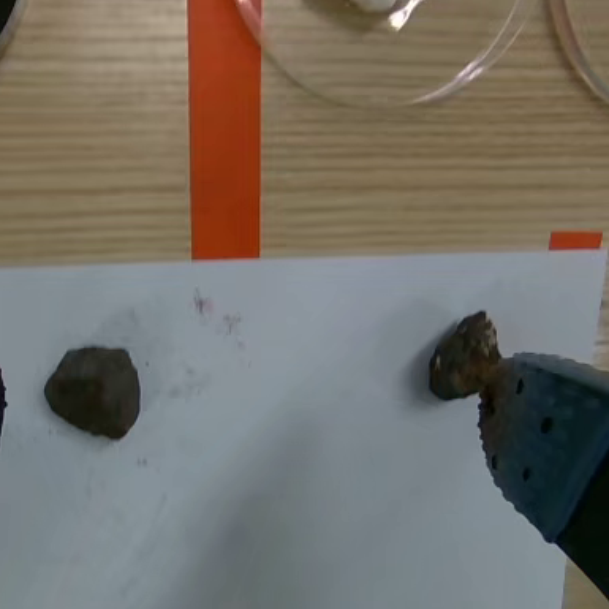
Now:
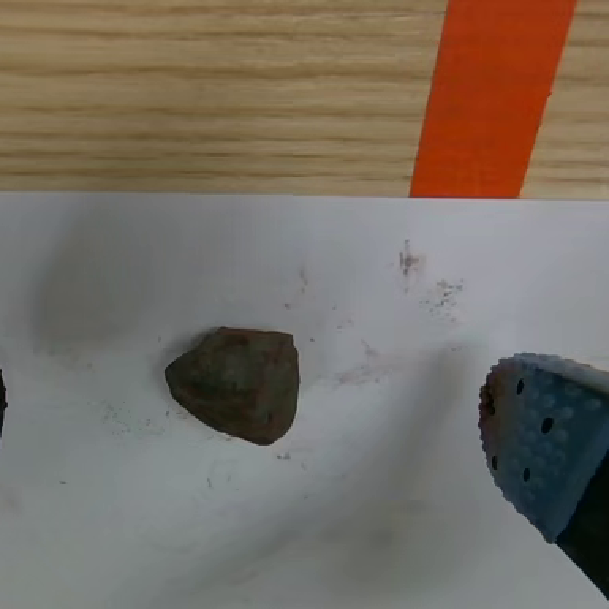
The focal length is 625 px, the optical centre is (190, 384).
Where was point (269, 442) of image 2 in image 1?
[122, 433]
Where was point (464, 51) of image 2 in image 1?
[206, 175]
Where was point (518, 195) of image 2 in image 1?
[258, 256]
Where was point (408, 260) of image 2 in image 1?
[201, 302]
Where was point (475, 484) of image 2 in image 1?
[287, 471]
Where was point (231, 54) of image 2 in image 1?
[69, 181]
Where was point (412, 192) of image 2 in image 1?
[192, 257]
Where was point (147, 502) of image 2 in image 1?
[40, 511]
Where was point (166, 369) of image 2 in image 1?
[44, 388]
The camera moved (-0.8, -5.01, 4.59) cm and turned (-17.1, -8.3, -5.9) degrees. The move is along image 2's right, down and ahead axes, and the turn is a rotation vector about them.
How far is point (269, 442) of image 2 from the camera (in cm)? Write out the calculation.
In image 1: (122, 433)
Lens distortion: small
Corrected for the turn = (122, 433) rotated by (17.1, 8.3, 5.9) degrees = (218, 242)
Shift in y = 242 − 442 = -200 px
Pixels from centre = 242 − 384 = -142 px
Depth = (focal length × move down − pixels from centre × move ahead) / shift = (625 × (-5.01) − (-142) × 4.59) / (-200) = (-3131.25 − (-651.78)) / (-200) = -2479.47 / (-200) = 12.4 cm
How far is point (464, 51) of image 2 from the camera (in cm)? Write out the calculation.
In image 1: (206, 175)
Lens distortion: small
Corrected for the turn = (206, 175) rotated by (17.1, 8.3, 5.9) degrees = (345, -61)
Shift in x = 345 − 464 = -119 px
Pixels from centre = 345 − 190 = 155 px
Depth = (focal length × move right − pixels from centre × move ahead) / shift = (625 × (-0.8) − 155 × 4.59) / (-119) = (-500 − 711.45) / (-119) = -1211.45 / (-119) = 10.2 cm
